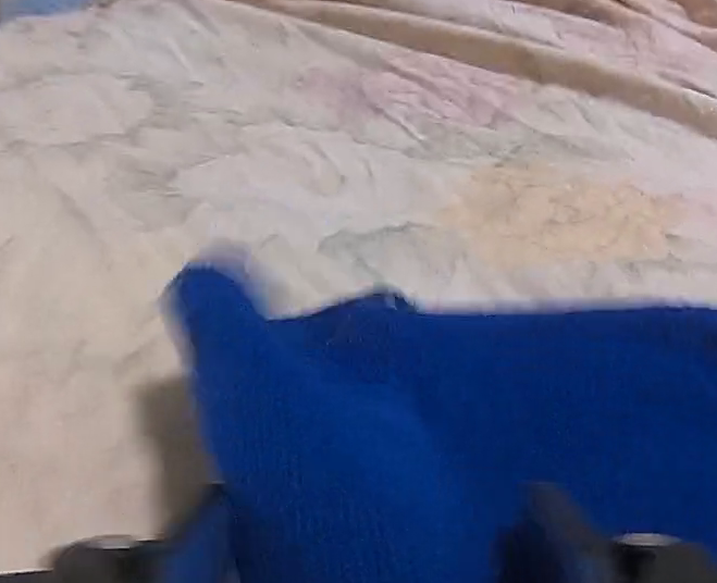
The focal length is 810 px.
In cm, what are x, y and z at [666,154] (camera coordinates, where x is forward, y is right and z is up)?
(38.7, 15.5, 6.9)

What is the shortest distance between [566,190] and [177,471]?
217 millimetres

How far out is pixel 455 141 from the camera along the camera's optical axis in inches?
14.98

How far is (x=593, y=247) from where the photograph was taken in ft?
1.032

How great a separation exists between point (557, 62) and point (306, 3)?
171 mm

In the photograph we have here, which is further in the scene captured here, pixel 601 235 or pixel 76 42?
pixel 76 42

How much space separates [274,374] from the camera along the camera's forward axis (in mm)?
181

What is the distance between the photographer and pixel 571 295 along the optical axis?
28.8cm

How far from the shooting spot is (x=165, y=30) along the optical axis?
1.583 ft

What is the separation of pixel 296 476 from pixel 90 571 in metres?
0.074

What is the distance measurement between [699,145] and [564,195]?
0.365 ft

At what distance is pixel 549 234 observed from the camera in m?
0.321

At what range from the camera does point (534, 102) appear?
16.58 inches

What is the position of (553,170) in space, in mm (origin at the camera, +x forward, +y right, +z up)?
(364, 89, 56)

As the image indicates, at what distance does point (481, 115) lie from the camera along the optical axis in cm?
40.5

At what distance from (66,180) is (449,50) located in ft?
0.800

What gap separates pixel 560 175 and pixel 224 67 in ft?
0.647

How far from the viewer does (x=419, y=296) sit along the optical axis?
283 mm

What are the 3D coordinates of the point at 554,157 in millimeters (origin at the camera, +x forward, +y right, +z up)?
(375, 92, 64)
